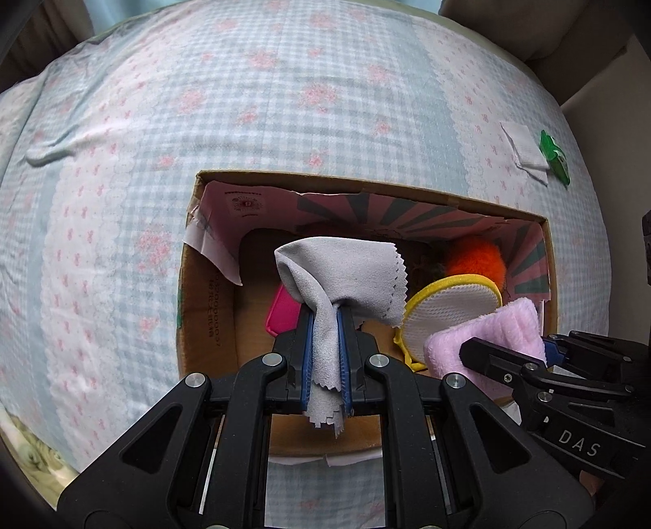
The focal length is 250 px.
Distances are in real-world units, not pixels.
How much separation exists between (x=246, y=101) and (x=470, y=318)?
0.343m

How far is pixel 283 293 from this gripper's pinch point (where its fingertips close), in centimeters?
6.2

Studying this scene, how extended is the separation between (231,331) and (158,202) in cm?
16.1

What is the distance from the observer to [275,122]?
0.261 m

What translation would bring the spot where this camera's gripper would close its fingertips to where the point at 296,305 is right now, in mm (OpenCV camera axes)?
(-20, 5, 43)

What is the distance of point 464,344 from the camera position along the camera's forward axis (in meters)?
0.124

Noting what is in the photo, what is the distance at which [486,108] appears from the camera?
32.4 cm

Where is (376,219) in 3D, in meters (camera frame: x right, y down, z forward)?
(0.042, -0.025, 0.201)

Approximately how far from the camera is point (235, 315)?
0.702ft

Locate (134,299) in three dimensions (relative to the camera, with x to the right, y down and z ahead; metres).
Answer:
(-0.203, 0.053, 0.204)

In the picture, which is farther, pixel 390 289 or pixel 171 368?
pixel 171 368

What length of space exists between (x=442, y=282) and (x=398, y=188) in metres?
0.089

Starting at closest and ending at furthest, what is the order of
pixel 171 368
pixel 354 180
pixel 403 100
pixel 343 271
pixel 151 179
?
pixel 343 271
pixel 354 180
pixel 171 368
pixel 151 179
pixel 403 100

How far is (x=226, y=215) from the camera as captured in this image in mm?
174

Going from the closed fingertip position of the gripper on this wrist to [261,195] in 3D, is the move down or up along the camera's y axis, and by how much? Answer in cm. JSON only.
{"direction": "up", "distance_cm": 7.1}

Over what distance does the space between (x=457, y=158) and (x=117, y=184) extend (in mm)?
442

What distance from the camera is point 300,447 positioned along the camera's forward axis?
0.118 m

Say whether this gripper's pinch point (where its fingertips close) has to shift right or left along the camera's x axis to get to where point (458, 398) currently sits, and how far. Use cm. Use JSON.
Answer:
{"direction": "right", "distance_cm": 3.9}

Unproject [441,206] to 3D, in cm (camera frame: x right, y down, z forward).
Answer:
(8.6, -3.2, 17.2)

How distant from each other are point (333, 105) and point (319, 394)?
303mm

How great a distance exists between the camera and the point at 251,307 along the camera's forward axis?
0.218m

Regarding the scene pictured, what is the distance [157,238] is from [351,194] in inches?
8.01

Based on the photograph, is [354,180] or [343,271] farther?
[354,180]

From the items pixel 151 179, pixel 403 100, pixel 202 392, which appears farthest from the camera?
pixel 403 100

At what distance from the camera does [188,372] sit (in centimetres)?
11.6

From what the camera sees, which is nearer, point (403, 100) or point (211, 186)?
point (211, 186)

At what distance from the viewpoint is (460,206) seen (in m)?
0.171
